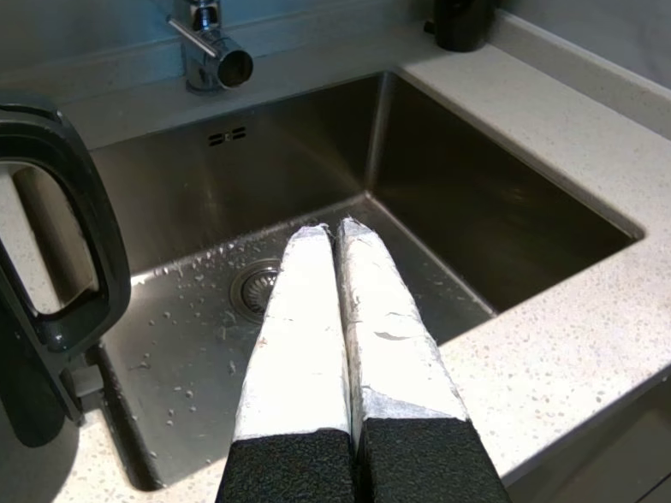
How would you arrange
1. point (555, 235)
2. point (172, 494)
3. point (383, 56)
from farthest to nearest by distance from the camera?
point (383, 56)
point (555, 235)
point (172, 494)

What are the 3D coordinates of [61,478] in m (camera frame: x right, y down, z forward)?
(-0.168, 0.139, 0.320)

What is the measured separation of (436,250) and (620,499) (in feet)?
1.264

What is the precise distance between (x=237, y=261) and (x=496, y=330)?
1.379 ft

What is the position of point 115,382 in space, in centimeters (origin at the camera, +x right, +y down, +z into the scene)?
(-25.3, 15.1, 61.6)

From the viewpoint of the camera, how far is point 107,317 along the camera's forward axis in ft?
0.996

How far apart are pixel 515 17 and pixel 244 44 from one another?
1.227 ft

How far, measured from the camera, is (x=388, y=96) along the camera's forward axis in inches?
30.87

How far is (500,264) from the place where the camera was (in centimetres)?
71.8

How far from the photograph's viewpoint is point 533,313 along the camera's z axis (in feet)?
1.518

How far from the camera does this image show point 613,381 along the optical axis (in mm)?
421

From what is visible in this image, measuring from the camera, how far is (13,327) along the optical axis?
26.1cm

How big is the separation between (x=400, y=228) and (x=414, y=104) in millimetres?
185

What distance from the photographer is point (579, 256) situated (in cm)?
62.2

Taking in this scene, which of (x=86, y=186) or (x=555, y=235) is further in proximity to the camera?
(x=555, y=235)

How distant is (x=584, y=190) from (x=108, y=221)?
49.9 centimetres

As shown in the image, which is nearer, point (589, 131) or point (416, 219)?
point (589, 131)

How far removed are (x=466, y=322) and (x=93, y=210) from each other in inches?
22.55

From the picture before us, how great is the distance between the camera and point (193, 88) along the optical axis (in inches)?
26.50

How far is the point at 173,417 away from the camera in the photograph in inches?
23.58

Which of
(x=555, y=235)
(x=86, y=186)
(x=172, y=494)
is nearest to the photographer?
(x=86, y=186)

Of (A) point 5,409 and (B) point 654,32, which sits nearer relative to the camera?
(A) point 5,409

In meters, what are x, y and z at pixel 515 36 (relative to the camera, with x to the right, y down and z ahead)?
(0.244, -0.294, 0.794)
